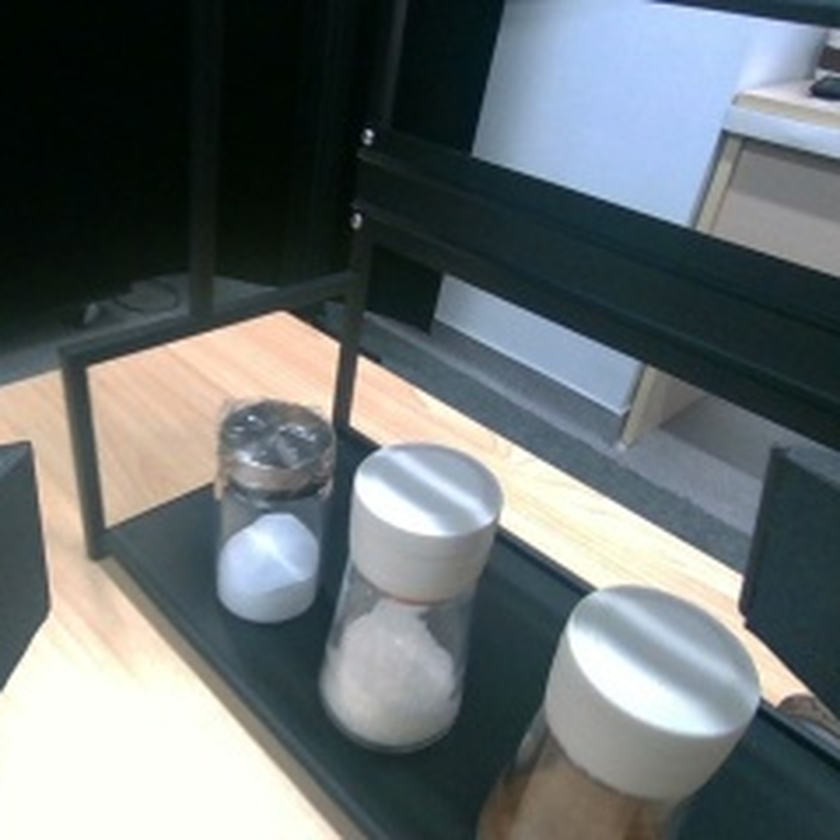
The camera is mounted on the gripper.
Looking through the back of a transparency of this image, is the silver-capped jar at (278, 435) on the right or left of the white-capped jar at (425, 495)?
right

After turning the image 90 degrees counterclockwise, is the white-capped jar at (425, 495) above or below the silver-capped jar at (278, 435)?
above

